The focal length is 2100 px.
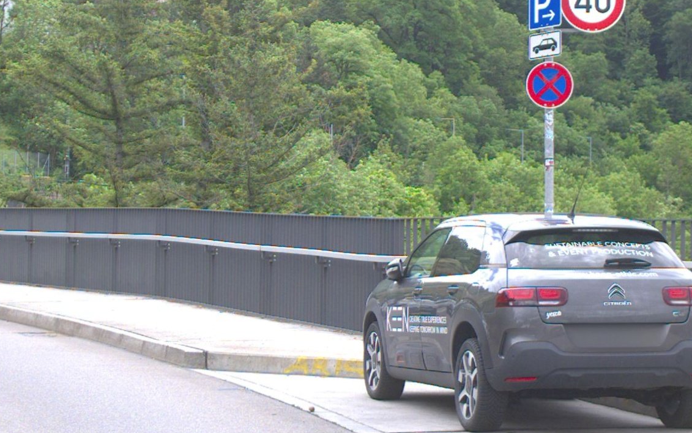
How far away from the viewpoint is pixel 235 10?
4542 cm

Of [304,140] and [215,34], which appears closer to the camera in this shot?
[304,140]

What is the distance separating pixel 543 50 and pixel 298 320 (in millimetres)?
7453

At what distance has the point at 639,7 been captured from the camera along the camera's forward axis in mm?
18892

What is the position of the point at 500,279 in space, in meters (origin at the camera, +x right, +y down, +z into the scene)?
(1.05, 0.43, 14.39)

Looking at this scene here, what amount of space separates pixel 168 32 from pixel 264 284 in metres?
26.6

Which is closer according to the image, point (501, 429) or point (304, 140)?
point (501, 429)

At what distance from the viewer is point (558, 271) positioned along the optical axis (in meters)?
14.1

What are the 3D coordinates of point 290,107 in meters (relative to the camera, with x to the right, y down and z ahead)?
(-1.10, -2.13, 41.31)

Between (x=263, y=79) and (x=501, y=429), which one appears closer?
(x=501, y=429)

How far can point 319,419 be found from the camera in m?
15.4

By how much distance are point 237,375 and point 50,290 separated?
13331mm

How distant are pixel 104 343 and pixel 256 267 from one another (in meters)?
4.51

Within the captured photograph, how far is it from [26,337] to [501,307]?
1126cm

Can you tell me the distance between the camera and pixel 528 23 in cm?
1881

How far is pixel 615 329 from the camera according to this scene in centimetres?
1385

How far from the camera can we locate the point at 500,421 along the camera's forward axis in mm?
14139

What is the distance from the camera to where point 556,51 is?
19.0 m

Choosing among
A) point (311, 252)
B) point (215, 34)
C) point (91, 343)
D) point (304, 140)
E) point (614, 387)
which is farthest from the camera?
point (215, 34)

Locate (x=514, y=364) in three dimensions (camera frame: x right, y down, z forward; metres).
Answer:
(1.13, 0.98, 14.05)

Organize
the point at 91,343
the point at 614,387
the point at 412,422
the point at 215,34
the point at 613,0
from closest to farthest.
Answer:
1. the point at 614,387
2. the point at 412,422
3. the point at 613,0
4. the point at 91,343
5. the point at 215,34

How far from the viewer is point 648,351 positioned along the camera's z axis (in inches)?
548

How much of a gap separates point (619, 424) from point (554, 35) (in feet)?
15.8
